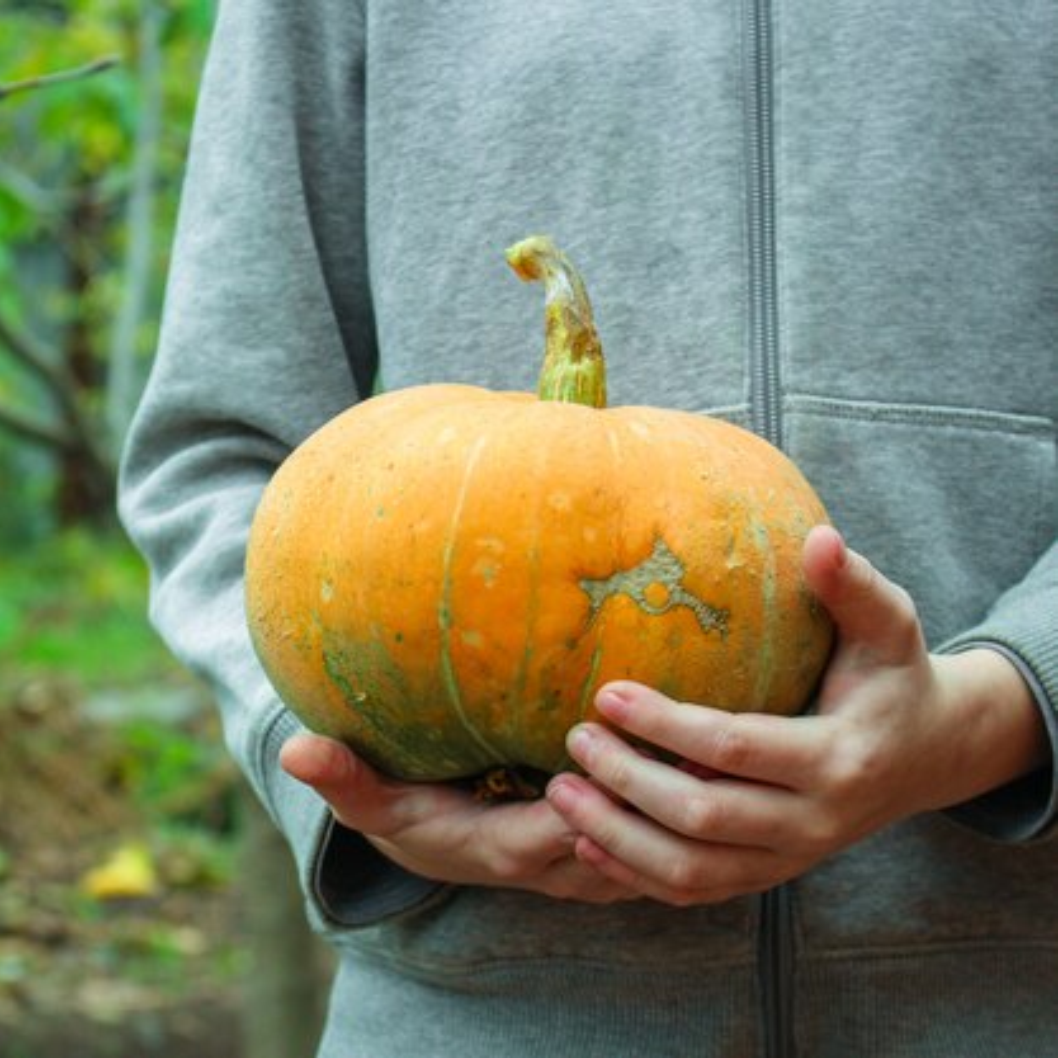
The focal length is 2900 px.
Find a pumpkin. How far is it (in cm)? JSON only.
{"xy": [526, 561], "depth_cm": 90.3}
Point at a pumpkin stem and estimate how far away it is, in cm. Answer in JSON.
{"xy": [564, 326], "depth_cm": 95.3}
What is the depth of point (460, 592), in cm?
90.5
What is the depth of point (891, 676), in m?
0.90
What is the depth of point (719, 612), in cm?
89.1
